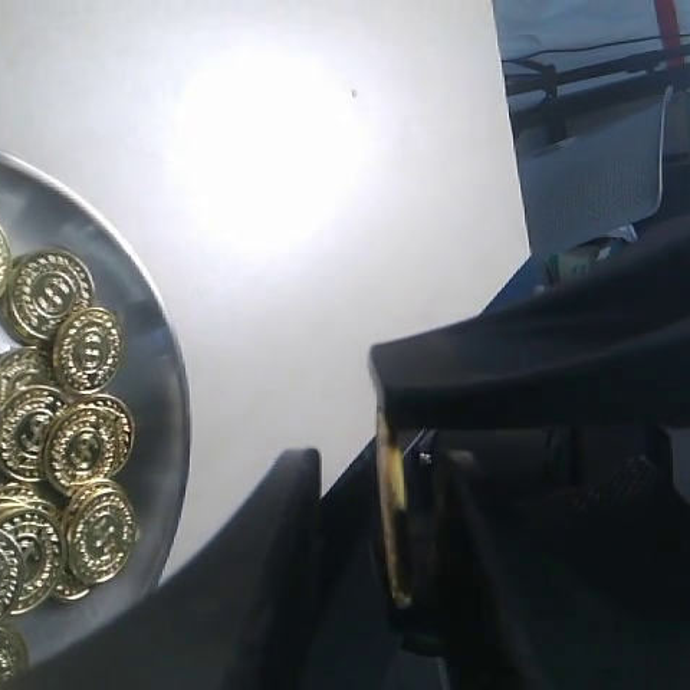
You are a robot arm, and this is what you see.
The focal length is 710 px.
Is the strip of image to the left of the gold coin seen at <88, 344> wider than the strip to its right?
no
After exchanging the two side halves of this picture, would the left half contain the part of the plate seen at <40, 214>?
no
